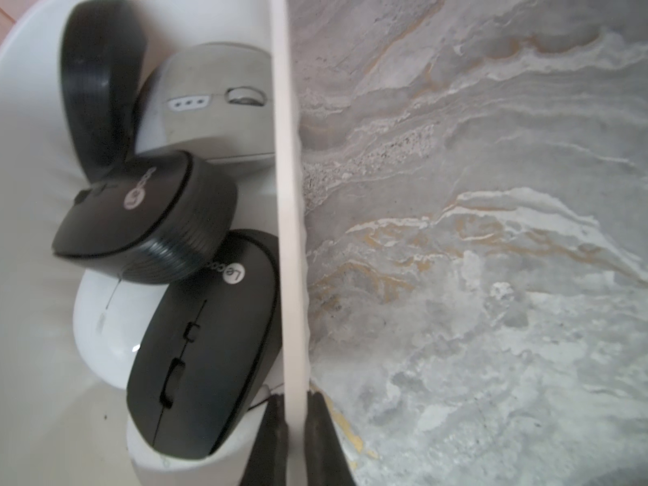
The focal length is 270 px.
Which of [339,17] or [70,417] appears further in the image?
[339,17]

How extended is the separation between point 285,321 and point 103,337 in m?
0.103

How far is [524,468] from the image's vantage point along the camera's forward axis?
12.5 cm

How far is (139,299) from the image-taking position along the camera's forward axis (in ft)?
0.389

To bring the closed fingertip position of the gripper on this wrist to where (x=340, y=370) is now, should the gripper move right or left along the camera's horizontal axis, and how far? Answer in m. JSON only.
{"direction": "right", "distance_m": 0.018}

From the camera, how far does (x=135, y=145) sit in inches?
4.49

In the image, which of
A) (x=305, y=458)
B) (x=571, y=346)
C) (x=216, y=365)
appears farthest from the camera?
(x=571, y=346)

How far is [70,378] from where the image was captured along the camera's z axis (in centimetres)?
13.4

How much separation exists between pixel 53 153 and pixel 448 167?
206 millimetres

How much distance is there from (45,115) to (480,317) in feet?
0.765

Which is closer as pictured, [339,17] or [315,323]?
[315,323]

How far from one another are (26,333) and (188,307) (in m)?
0.097

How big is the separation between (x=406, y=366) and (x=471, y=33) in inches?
6.49

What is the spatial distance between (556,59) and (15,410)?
305 millimetres

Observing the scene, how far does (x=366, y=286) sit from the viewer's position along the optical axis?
0.143 metres

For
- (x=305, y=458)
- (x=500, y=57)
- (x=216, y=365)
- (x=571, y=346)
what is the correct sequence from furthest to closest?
1. (x=500, y=57)
2. (x=571, y=346)
3. (x=216, y=365)
4. (x=305, y=458)

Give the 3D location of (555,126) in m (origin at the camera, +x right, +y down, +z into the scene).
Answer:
(0.108, -0.051, 0.143)

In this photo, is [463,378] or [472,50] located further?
[472,50]

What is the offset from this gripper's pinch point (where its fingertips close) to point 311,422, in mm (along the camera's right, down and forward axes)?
(7, -6, -19)

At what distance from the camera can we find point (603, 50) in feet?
0.477

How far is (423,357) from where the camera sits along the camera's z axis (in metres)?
0.136

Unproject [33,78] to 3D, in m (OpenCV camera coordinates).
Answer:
(-0.141, -0.075, 0.118)

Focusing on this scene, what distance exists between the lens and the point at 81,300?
0.121 meters

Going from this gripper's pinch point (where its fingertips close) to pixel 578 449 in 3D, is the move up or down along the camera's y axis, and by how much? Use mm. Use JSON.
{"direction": "down", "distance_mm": 28}

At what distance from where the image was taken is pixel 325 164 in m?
0.156

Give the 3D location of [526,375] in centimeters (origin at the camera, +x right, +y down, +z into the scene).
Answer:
(8.8, 5.5, 13.0)

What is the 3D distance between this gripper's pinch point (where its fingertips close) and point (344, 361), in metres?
0.050
